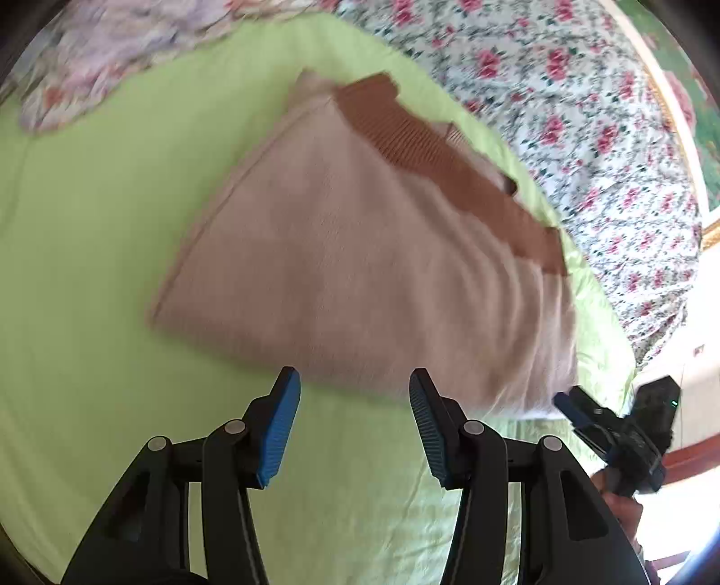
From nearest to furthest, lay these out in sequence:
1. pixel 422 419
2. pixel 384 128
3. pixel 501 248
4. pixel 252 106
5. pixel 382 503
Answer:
pixel 422 419
pixel 382 503
pixel 252 106
pixel 384 128
pixel 501 248

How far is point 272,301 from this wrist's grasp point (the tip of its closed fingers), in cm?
5.8

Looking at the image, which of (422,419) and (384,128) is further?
(384,128)

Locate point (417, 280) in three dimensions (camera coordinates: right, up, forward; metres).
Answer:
(0.044, 0.016, 0.193)

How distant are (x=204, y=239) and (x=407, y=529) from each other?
0.753 feet

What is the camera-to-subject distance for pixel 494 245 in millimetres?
255

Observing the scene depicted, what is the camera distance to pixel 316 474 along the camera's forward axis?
0.434ft

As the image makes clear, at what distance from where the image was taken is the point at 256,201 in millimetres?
152

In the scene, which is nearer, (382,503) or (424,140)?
(382,503)

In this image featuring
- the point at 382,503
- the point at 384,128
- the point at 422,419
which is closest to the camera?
the point at 422,419

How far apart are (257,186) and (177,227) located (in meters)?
0.06

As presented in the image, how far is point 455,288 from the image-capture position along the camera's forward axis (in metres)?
0.21

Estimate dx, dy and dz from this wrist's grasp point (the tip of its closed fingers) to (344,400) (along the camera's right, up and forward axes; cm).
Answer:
(-0.6, -2.2, 2.5)

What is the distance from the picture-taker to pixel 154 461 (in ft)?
0.18

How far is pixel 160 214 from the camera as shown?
13.1 cm

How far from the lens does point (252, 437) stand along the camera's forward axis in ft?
0.23

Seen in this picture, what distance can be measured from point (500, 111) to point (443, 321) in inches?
14.04

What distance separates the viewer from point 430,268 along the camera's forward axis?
0.20 m

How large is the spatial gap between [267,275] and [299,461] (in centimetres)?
10.3

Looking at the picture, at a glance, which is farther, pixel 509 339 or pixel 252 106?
pixel 509 339

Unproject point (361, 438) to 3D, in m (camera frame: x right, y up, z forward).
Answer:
(0.004, -0.082, 0.153)

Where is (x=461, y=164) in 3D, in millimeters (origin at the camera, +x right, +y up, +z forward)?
(114, 149, 258)

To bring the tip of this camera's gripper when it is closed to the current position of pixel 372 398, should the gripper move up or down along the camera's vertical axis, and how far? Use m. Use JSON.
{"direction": "down", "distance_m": 0.025}

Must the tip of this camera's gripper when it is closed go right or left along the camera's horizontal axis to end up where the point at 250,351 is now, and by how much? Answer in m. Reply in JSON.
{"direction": "left", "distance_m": 0.054}

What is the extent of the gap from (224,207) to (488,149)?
360mm

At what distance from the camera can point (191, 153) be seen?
0.15 metres

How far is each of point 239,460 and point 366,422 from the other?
108 millimetres
